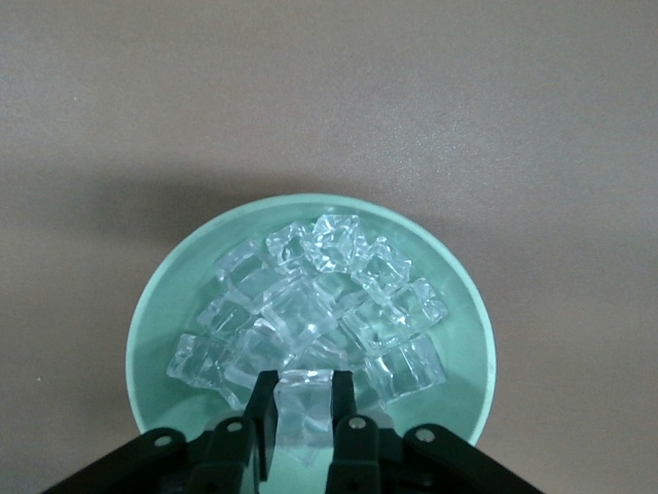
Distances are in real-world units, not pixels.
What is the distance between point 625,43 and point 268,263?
0.601ft

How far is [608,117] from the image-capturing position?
0.588 ft

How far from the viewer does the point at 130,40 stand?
17.2cm

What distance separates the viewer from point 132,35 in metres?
0.172

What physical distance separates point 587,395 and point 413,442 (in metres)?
0.147

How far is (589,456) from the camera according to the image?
20.8cm

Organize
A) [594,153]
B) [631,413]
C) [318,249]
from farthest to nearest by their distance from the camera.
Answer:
1. [631,413]
2. [594,153]
3. [318,249]

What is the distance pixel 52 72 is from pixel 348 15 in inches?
5.20

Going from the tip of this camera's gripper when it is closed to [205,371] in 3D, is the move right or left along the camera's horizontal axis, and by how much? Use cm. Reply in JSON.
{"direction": "left", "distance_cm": 4.2}

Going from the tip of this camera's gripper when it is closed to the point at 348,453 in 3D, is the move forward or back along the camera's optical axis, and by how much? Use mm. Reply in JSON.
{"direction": "back", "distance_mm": 63}

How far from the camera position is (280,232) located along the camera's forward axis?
0.523 ft

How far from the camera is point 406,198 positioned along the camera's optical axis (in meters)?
0.185

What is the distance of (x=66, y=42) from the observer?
172 millimetres

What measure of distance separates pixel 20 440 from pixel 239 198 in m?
0.171

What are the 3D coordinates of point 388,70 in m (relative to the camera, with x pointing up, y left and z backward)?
(0.079, -0.025, -0.175)

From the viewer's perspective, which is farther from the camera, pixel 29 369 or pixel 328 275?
pixel 29 369

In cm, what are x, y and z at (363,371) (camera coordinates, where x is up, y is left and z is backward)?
(-5.4, -1.4, -17.4)

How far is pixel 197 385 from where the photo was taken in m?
0.167

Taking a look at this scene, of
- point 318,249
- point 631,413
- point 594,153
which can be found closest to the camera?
point 318,249

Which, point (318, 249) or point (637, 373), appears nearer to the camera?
point (318, 249)

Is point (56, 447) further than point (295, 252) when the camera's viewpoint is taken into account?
Yes

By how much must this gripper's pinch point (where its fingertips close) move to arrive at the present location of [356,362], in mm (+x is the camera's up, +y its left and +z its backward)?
(10, -22, -11)

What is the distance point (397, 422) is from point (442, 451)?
0.074 metres

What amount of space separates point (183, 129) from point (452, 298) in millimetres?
137

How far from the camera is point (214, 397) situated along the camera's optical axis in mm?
173

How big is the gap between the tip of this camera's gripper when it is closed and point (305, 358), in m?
0.015

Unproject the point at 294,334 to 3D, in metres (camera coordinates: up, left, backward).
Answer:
(-0.037, 0.016, -0.170)
